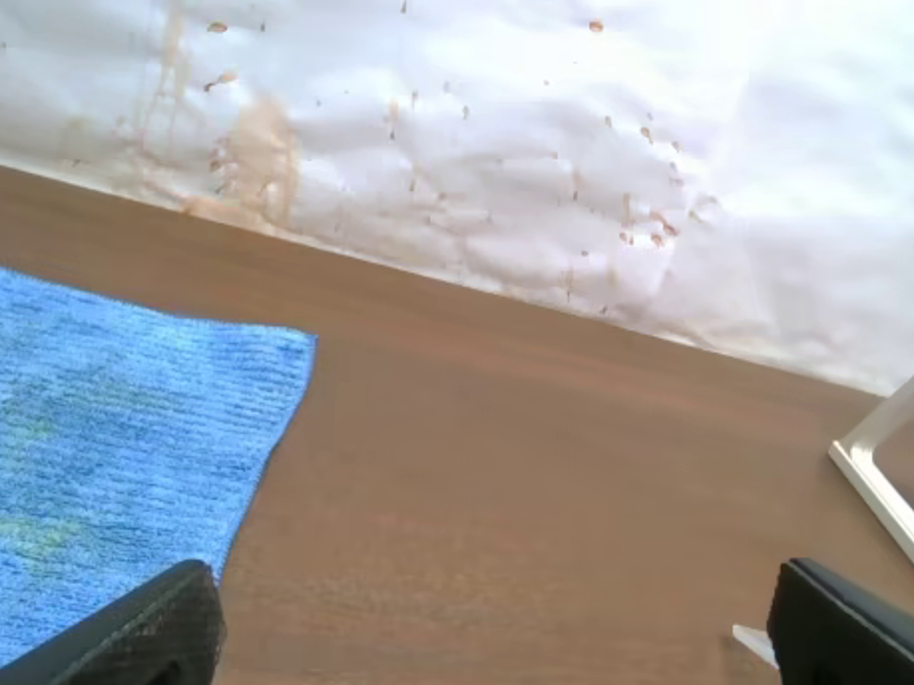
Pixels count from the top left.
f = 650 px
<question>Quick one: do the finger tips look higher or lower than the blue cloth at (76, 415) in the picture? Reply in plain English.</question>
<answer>The finger tips are lower in the picture.</answer>
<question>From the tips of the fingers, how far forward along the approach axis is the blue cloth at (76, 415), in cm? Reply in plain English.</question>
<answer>Looking down the gripper's axis, the fingertips are behind the blue cloth at (76, 415) by 18.9 cm.</answer>
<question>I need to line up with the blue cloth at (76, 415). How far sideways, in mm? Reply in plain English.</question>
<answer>The lateral offset of the blue cloth at (76, 415) from the gripper fingertips is 213 mm to the left.</answer>
